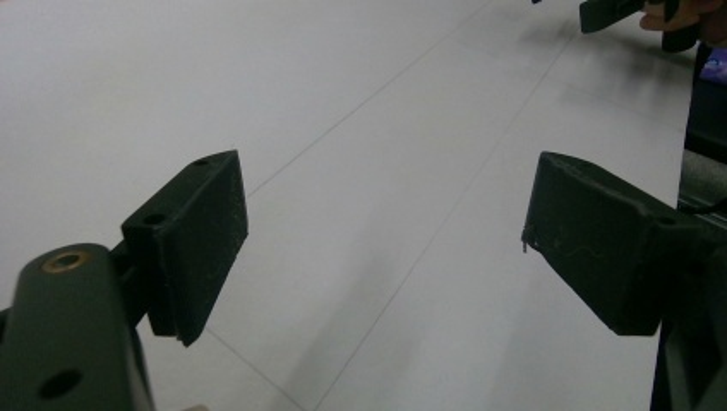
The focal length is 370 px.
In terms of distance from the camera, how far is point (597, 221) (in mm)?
79

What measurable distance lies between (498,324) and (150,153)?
201mm

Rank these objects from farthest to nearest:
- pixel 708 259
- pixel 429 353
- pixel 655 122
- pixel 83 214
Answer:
pixel 655 122 > pixel 83 214 > pixel 429 353 > pixel 708 259

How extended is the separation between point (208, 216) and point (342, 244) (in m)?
0.101

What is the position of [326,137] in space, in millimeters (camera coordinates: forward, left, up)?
(231, 22, 42)

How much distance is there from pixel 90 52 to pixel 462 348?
31.6cm

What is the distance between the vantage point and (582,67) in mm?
324

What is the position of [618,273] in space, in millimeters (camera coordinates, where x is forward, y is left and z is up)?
(74, -52, -14)

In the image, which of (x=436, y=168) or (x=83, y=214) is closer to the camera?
(x=83, y=214)

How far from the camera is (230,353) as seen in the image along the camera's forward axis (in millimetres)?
140

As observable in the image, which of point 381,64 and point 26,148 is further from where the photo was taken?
point 381,64

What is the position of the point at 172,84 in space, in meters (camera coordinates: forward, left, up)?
(0.252, 0.129, 0.082)

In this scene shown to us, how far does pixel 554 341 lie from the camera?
0.159m

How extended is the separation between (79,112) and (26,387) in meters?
0.237

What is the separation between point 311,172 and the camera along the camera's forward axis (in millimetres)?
210

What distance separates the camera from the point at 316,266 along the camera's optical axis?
17.0cm

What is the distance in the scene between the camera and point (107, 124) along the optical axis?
0.220m

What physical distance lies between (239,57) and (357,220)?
0.177 m

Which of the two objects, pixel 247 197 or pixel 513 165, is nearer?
pixel 247 197

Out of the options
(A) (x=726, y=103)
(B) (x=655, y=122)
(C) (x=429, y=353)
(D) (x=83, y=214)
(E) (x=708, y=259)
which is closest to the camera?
(E) (x=708, y=259)

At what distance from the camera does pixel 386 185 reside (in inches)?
8.21

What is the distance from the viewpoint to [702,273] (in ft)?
0.217

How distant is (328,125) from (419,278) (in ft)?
0.387
